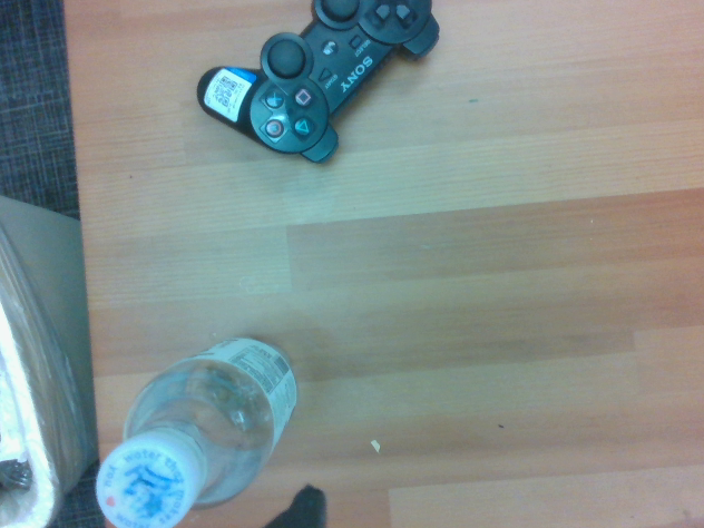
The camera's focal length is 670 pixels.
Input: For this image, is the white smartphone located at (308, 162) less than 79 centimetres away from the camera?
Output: I can't answer that: there isn't a white smartphone in the photo.
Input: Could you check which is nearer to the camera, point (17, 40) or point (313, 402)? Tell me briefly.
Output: Of point (17, 40) and point (313, 402), the one in front from the camera's view is point (313, 402).
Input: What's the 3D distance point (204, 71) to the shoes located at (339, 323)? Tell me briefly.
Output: This photo doesn't show any shoes.
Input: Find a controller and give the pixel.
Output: (319, 76)
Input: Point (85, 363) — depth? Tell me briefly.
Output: Measured from the camera, point (85, 363) is 63.8 centimetres away.
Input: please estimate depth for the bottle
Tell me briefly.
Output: From the viewpoint of this photo, the bottle is 27.0 centimetres away.
